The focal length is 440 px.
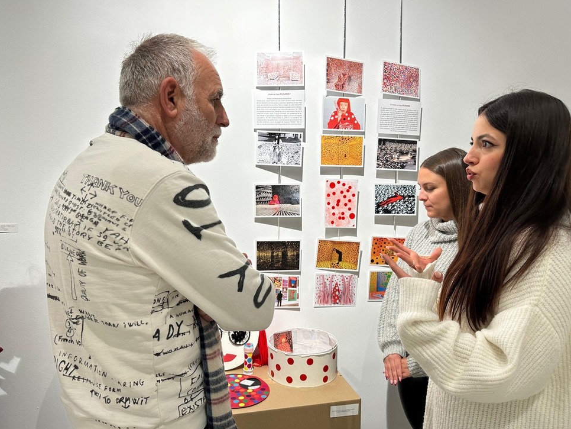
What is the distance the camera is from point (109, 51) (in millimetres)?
2031

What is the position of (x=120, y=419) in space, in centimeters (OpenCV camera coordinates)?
(-37, 45, 97)

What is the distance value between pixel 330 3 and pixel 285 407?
1873 millimetres

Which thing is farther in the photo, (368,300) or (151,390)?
(368,300)

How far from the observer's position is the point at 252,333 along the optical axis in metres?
2.12

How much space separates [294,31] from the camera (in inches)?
84.4

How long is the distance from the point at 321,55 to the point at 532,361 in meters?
1.69

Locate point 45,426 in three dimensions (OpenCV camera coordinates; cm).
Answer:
(-114, 100, 206)

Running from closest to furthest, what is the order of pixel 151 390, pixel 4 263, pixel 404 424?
pixel 151 390 < pixel 4 263 < pixel 404 424

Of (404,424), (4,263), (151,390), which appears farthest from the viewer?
(404,424)

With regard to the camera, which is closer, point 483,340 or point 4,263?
point 483,340

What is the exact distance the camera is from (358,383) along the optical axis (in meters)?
2.31

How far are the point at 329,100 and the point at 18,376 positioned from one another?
198cm

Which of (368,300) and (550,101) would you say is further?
(368,300)

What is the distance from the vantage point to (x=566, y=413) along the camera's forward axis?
39.8 inches

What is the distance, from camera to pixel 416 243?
198 centimetres

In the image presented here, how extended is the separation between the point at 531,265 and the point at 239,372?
1.47 meters

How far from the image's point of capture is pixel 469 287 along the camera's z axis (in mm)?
1078

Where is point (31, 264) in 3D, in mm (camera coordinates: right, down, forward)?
(-1178, 230, 2016)

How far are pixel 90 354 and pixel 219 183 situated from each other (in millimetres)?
1264

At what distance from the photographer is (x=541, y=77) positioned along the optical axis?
2.42 m

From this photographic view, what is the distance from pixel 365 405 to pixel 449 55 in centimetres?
190

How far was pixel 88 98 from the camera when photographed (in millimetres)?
2026
